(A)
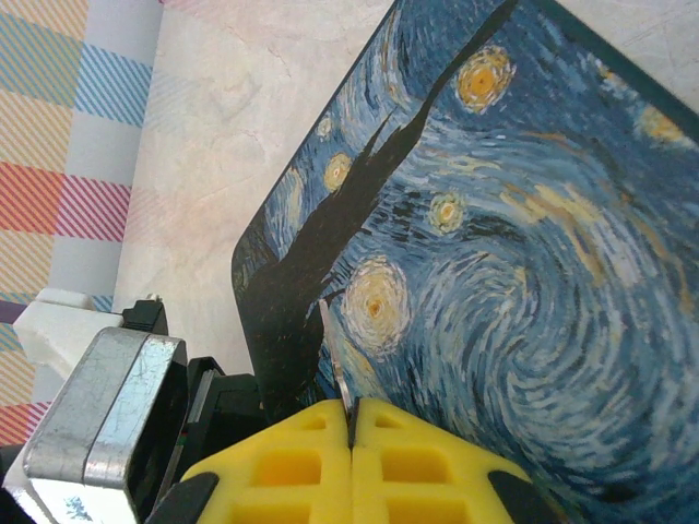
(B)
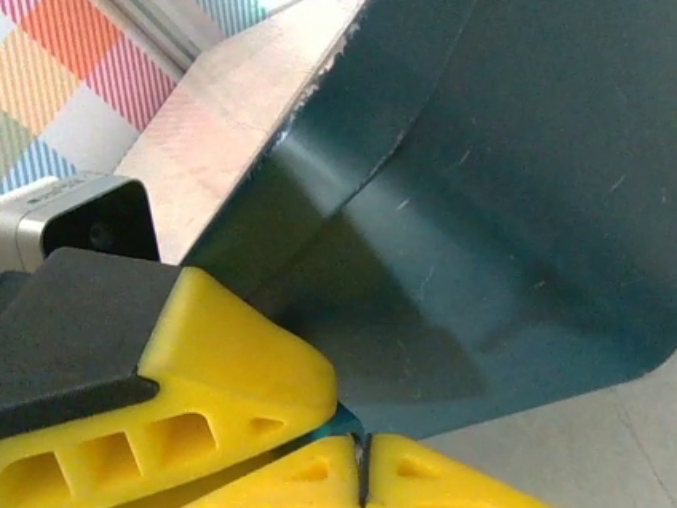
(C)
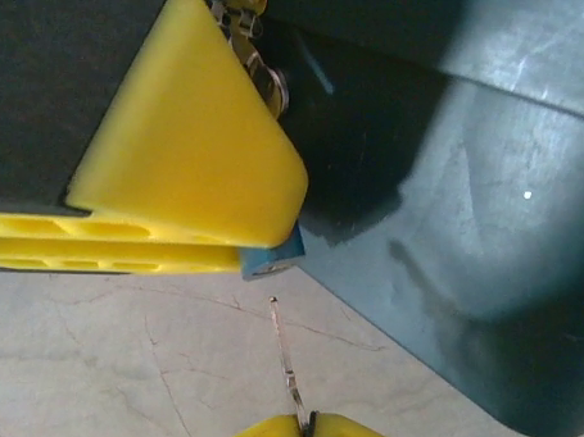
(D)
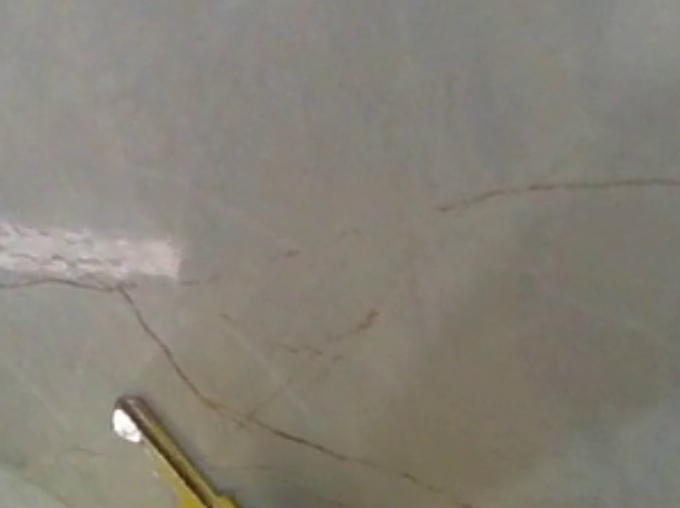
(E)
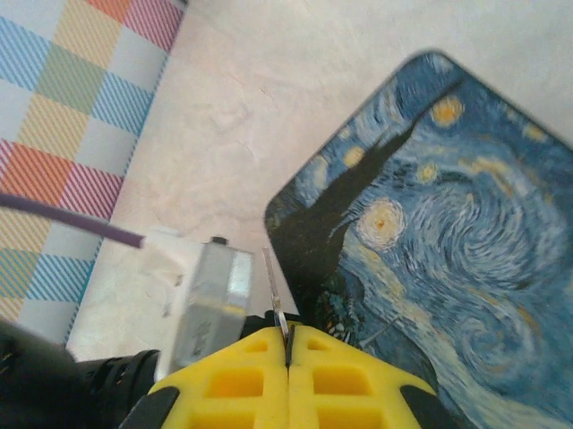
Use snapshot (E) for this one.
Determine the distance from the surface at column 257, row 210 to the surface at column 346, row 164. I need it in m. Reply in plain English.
About 0.170 m apart.
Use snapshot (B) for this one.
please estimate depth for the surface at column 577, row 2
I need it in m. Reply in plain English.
Close to 0.121 m.
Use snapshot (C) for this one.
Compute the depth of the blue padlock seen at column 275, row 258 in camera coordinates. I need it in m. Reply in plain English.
Roughly 0.094 m from the viewpoint.
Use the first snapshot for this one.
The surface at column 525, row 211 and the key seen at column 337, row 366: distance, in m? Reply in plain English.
Estimated: 0.056 m.
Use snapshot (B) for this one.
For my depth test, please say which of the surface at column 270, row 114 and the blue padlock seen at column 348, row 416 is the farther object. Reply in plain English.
That's the surface at column 270, row 114.
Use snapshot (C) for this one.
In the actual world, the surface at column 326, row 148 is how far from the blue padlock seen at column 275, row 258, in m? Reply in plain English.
Around 0.023 m.
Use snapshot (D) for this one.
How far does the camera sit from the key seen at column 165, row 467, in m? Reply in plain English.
Depth: 0.093 m.
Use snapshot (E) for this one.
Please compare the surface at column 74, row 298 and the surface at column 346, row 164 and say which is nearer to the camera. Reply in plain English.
The surface at column 346, row 164 is the nearer one.
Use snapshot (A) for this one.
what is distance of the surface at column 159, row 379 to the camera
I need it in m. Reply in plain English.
0.113 m.
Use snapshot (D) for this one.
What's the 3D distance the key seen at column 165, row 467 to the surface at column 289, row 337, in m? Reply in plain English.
It's about 0.021 m.
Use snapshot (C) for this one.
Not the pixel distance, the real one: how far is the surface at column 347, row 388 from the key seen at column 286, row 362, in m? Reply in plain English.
Just about 0.023 m.
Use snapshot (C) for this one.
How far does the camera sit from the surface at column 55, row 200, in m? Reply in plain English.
I'd say 0.062 m.
